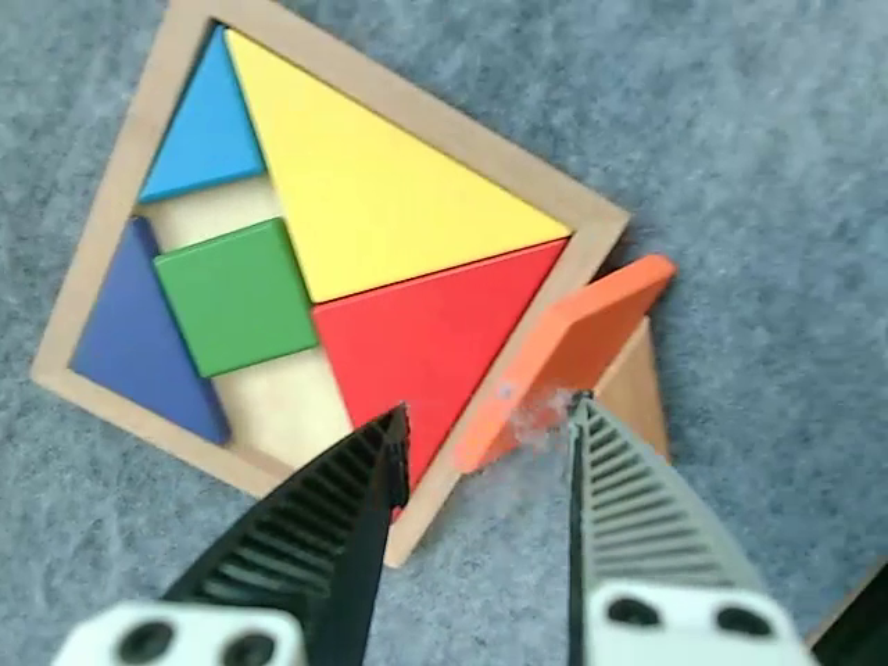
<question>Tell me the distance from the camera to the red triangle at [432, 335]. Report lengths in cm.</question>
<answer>16.5</answer>
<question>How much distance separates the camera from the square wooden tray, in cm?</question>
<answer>15.0</answer>
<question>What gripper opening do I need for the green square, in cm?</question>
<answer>3.6</answer>
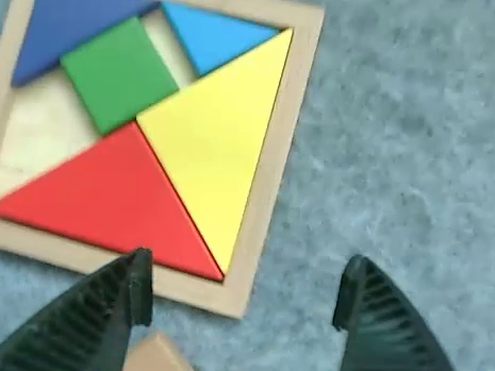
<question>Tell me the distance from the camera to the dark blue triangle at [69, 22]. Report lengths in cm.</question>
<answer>18.9</answer>
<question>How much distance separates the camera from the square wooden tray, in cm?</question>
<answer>17.8</answer>
